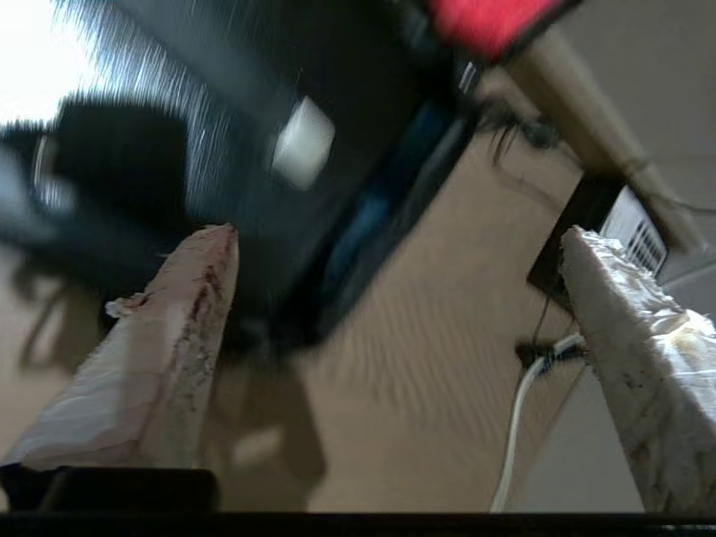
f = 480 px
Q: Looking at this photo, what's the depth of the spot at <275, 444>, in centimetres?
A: 48.7 cm
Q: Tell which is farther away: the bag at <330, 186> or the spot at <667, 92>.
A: the spot at <667, 92>
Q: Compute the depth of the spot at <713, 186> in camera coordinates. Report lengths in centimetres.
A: 51.5 cm
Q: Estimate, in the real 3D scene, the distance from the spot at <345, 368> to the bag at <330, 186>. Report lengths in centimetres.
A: 27.4 cm
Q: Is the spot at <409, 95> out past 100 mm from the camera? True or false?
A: true
